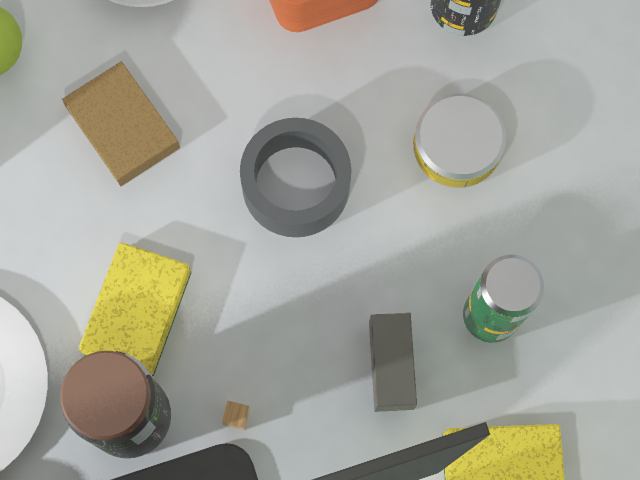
**Question:** Estimate, in the real 3D scene, the distance from the block near (x=392, y=362) to the sponge near (x=136, y=305). Roughly is fine. Reply in plain English.
**Answer:** Straight-line distance, the block near (x=392, y=362) to the sponge near (x=136, y=305): 24 cm.

**Question:** how about the sponge near (x=136, y=305), is it farther than 50 cm from the camera
**Answer:** yes

**Question:** need distance the can near (x=503, y=298) to the point at (x=538, y=49)
Roughly is fine. Reply in plain English.
**Answer:** Straight-line distance, the can near (x=503, y=298) to the point at (x=538, y=49): 31 cm.

**Question:** What's the distance from my viewpoint to the block near (x=392, y=362)? Roughly is fine. Reply in plain English.
**Answer:** The distance from the camera to the block near (x=392, y=362) comes out to 116 cm.

**Question:** How far back from the lens is the can near (x=503, y=298)? Roughly is fine. Reply in plain English.
**Answer:** From the lens, the can near (x=503, y=298) is about 108 cm away.

**Question:** Quick one: depth of the point at (x=454, y=70)? Roughly is fine. Reply in plain English.
**Answer:** The camera depth at the point at (x=454, y=70) is 127 cm.

